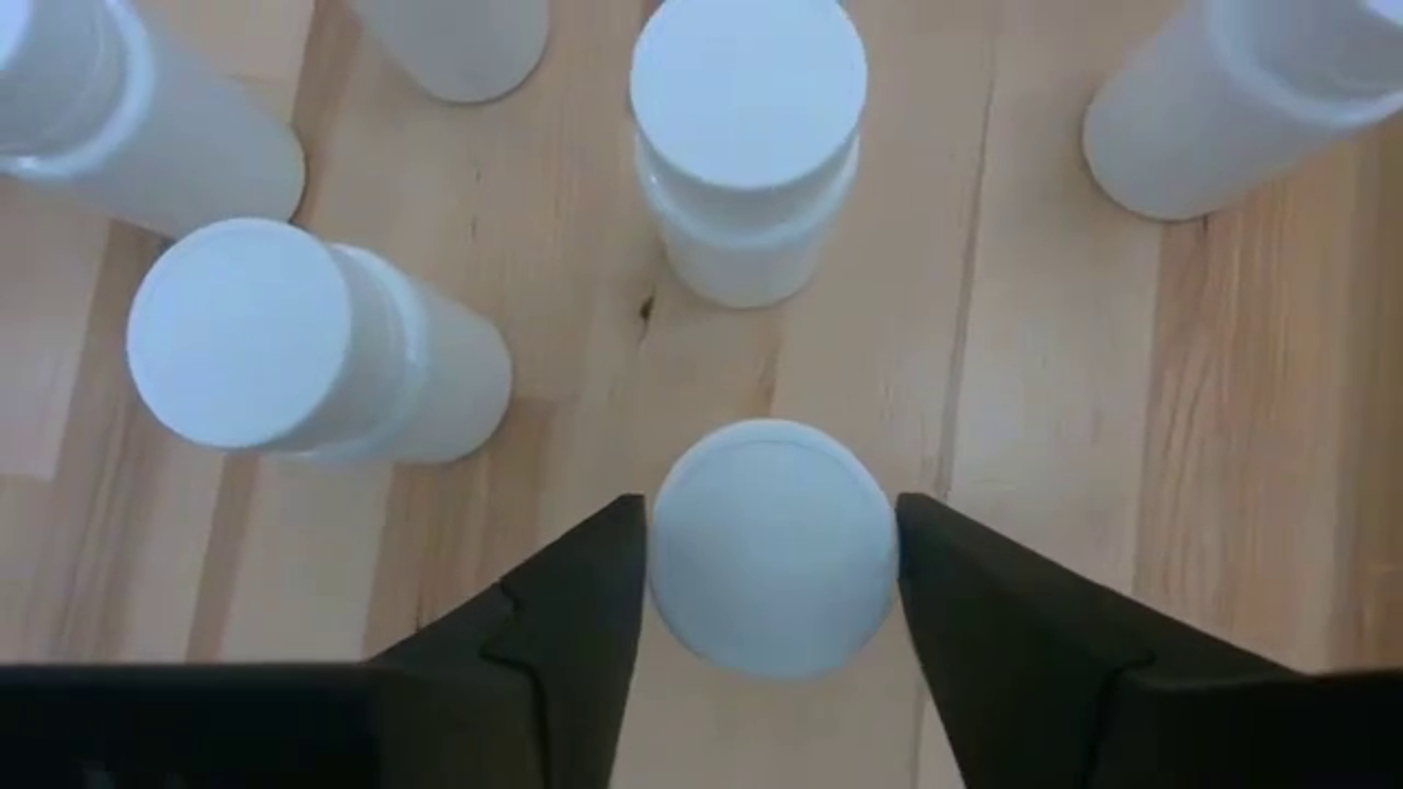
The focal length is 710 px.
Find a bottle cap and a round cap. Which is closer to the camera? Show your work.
Bottle cap: at (60, 44), depth ~ 11.9 cm
Round cap: at (772, 546), depth ~ 9.9 cm
Depths: 9.9 < 11.9
Answer: round cap
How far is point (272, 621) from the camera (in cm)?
17.1
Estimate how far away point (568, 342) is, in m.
0.174
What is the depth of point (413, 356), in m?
0.123
